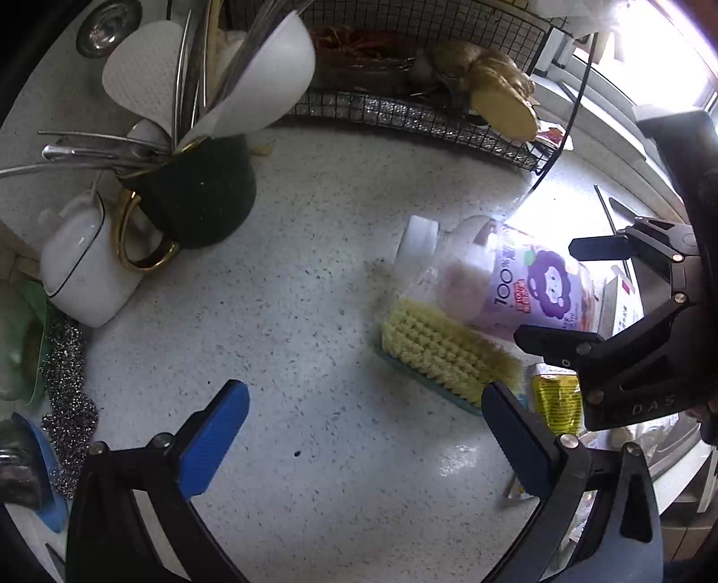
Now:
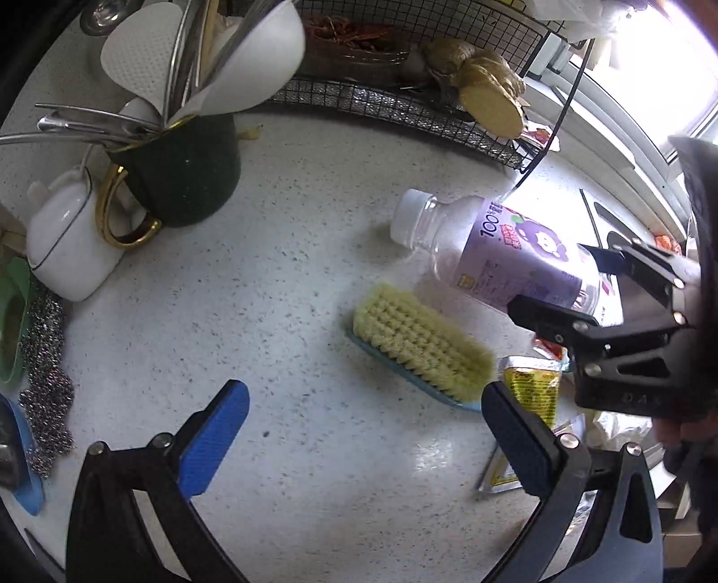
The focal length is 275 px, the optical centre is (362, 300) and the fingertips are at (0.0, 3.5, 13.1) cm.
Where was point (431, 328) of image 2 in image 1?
[459, 343]
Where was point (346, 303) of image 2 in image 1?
[373, 320]
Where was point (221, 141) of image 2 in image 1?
[235, 161]
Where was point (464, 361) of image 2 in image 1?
[492, 372]
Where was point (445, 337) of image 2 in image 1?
[473, 351]
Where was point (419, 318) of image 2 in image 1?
[446, 332]
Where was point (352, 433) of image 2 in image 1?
[383, 448]
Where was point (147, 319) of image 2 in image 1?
[170, 342]
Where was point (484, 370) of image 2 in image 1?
[511, 379]
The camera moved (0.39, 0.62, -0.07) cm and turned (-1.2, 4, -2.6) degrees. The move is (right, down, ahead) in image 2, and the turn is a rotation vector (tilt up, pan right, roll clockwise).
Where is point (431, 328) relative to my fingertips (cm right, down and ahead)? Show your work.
Same point in image 1: (459, 343)
Lens distortion: too large to triangulate
Depth ≈ 14.1 cm
Right of the camera = (x - centre x) · depth / focal length = (431 - 362) · 14.1 / 275 = 3.5 cm
Down from the camera = (y - centre y) · depth / focal length = (328 - 300) · 14.1 / 275 = 1.4 cm
Offset = (right, down, depth) - fingertips = (3.5, 1.4, 14.1) - (0.0, 3.5, 13.1) = (3.5, -2.1, 1.0) cm
If I closed now, would that point be between the fingertips? maybe
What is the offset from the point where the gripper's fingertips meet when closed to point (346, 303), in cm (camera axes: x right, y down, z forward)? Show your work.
Same point in image 1: (373, 320)
Lens distortion: small
With the camera's turn undone = (373, 320) rotated by (1.2, -4, 2.6) degrees = (353, 314)
Shift in y = 314 - 303 = 11 px
Pixels from centre = 314 - 300 = 14 px
Depth = (focal length · move down - pixels from centre · move ahead) / shift = (275 · 0.62 - 14 · (-0.07)) / 11 = (170.5 - (-0.98)) / 11 = 171.48 / 11 = 15.6 cm
Right of the camera = (x - centre x) · depth / focal length = (346 - 362) · 15.6 / 275 = -0.9 cm
Down from the camera = (y - centre y) · depth / focal length = (303 - 300) · 15.6 / 275 = 0.2 cm
Offset = (right, down, depth) - fingertips = (-0.9, 0.2, 15.6) - (0.0, 3.5, 13.1) = (-0.9, -3.3, 2.5) cm
If I closed now, would that point be between the fingertips? no
